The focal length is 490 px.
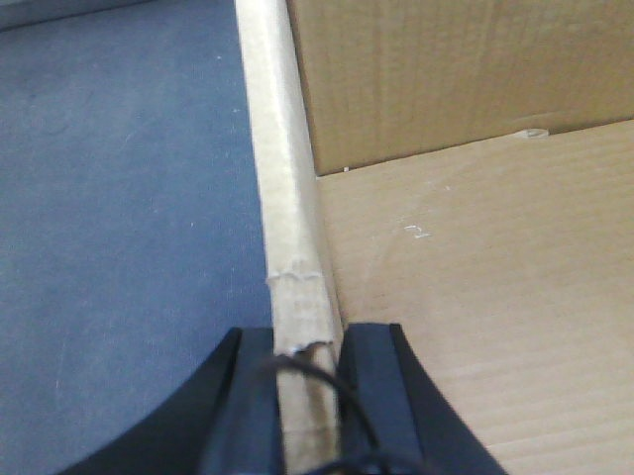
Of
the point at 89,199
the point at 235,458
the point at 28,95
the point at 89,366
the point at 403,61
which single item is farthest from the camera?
the point at 28,95

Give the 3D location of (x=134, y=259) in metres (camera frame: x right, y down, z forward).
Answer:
(-0.188, 0.048, 0.547)

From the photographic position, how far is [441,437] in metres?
0.069

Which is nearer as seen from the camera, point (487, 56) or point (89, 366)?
point (487, 56)

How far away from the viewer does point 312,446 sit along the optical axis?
0.081 m

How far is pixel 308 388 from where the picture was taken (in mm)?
84

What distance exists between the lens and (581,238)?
0.977 ft

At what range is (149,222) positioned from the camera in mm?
574

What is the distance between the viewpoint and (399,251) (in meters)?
0.305

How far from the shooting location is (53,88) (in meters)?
0.753

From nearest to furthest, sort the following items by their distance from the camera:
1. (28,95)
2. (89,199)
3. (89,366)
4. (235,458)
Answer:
(235,458) → (89,366) → (89,199) → (28,95)

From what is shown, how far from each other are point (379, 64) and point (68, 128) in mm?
570

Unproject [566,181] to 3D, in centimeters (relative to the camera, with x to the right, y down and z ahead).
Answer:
(16.8, -2.2, 31.7)

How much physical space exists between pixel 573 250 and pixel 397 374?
25.5 centimetres

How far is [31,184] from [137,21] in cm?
34.5

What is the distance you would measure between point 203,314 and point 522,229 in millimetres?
309

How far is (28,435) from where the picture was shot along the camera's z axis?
0.446 metres

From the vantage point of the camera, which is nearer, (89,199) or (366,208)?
(366,208)

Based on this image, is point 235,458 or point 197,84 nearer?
point 235,458

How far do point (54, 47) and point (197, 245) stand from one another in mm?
505

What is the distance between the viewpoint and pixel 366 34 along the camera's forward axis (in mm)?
244

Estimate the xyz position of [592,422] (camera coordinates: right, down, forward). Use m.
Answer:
(0.144, 0.103, 0.248)

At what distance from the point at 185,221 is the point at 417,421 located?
513mm
